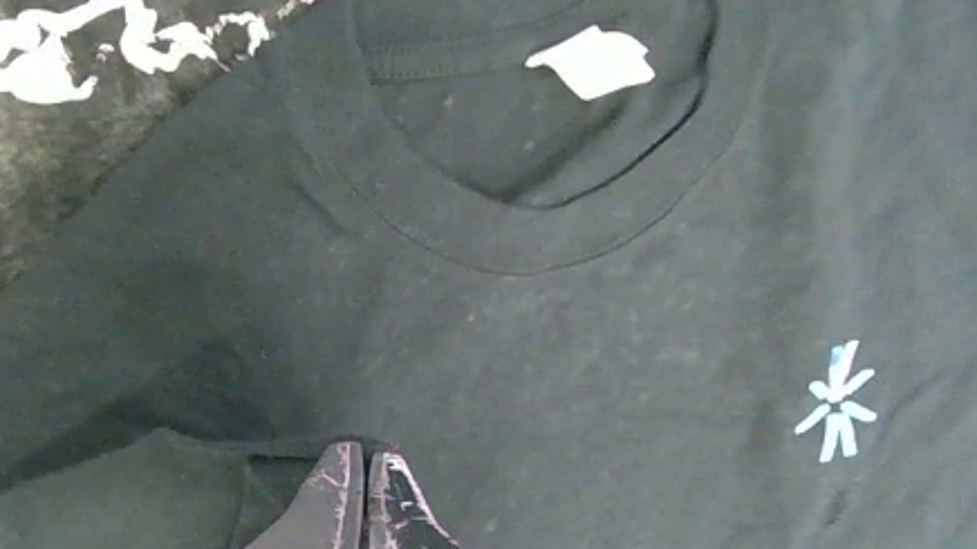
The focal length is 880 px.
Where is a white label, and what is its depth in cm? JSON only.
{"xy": [597, 61], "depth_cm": 29.1}
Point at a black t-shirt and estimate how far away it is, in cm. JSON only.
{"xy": [706, 337], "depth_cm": 33.8}
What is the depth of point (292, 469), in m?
0.265
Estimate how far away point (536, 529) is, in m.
0.320
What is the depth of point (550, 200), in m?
0.295
